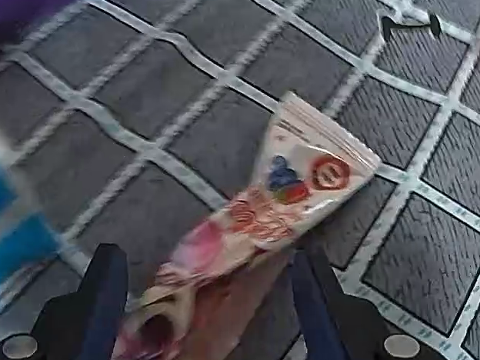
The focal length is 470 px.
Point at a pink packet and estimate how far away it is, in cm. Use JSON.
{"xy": [207, 291], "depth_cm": 12.3}
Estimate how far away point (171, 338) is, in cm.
11.7
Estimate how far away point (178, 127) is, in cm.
16.1
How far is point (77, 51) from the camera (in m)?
0.179
